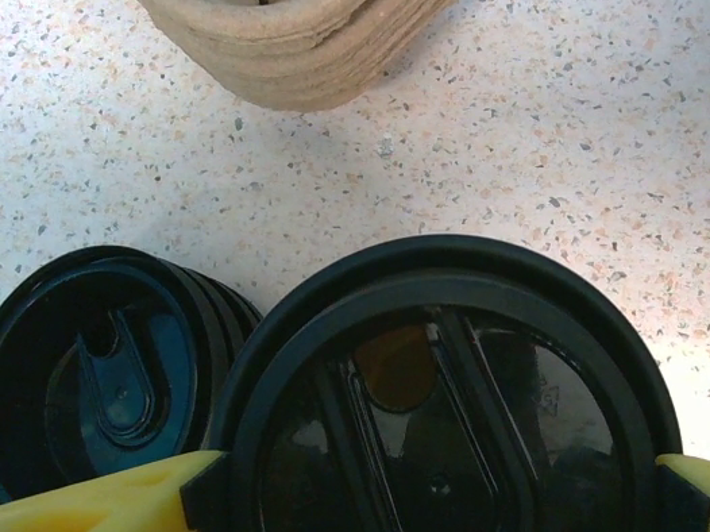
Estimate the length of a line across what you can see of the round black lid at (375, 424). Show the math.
Physical span ~ 8.2 cm
Endpoints: (213, 424), (676, 424)
Apparent span = 676 - 213 = 463 px
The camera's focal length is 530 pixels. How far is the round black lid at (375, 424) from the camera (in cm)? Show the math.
Distance from the camera = focal length * physical span / apparent span = 530 * 8.2 / 463 = 9.4 cm
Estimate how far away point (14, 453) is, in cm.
16.2
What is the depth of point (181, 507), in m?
0.076
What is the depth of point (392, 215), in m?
0.215
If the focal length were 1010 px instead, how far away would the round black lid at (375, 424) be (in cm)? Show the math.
Distance from the camera = focal length * physical span / apparent span = 1010 * 8.2 / 463 = 17.9 cm
